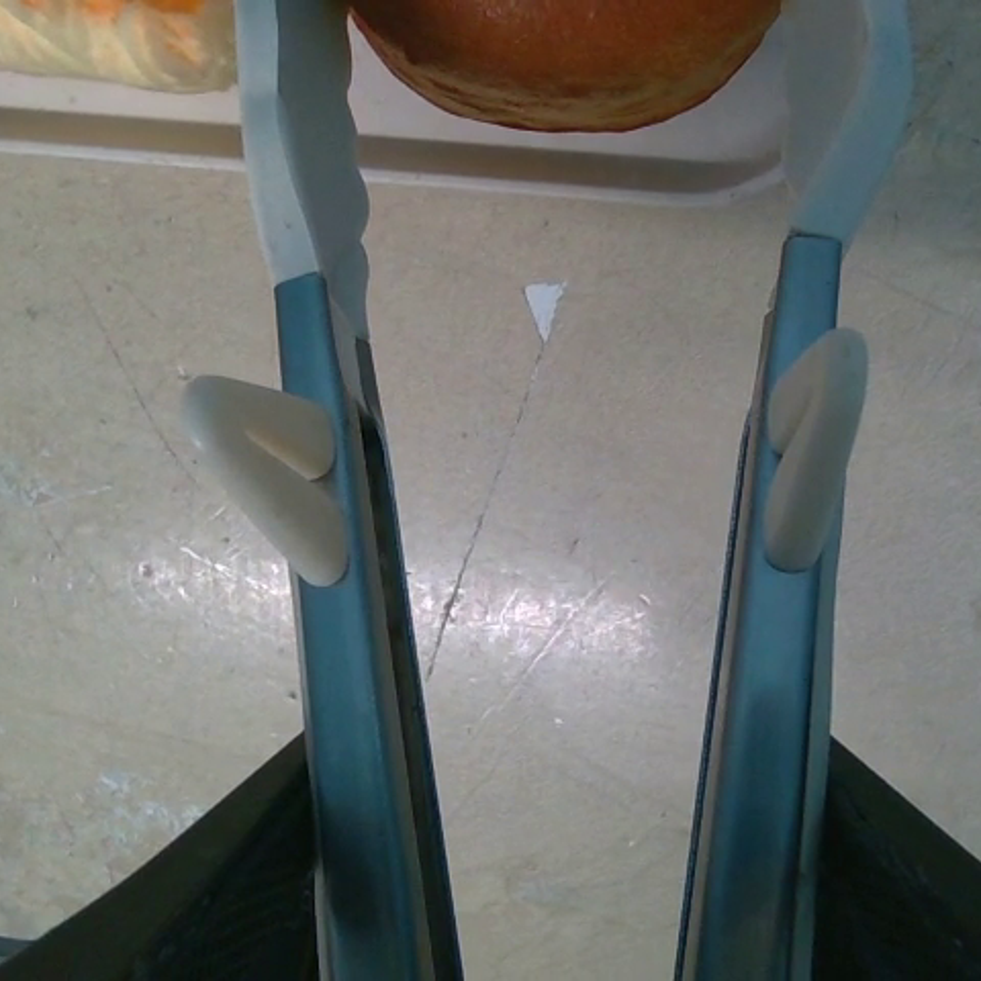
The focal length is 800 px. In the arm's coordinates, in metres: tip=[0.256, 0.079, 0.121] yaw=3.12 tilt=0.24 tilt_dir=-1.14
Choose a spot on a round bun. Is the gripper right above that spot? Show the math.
Round bun: at (550, 66)
Going straight down, the gripper lands at: (609, 494)
Error right in the picture ≈ -0.005 m
Error up in the picture ≈ 0.084 m
Picture right, in the arm's axes = (cos(yaw), sin(yaw)) = (cos(3.12), sin(3.12)) = (-1.000, 0.022)
Picture up, in the arm's axes = (-sin(yaw), cos(yaw)) = (-0.022, -1.000)
Move = error right * picture right + error up * picture up = -0.005 * (-1.000, 0.022) + 0.084 * (-0.022, -1.000) = (0.003, -0.084) m
New position = tip + move = (0.256, 0.079) + (0.003, -0.084) = (0.259, -0.005) m
Distance to move = sqrt(0.003^2 + (-0.084)^2) = 0.084 m
Lined up (within 0.02 m)? 0.084 >= 0.02, so no
